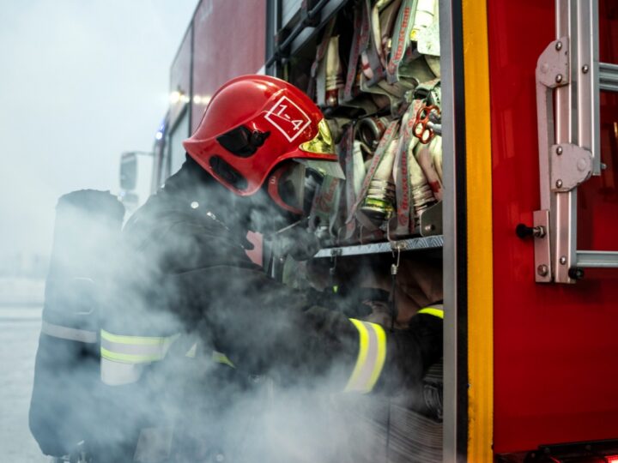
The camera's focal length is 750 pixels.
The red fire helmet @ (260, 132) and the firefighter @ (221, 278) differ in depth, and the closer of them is the firefighter.
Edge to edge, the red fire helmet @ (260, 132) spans 0.25 meters.
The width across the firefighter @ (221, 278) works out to 0.61 meters.
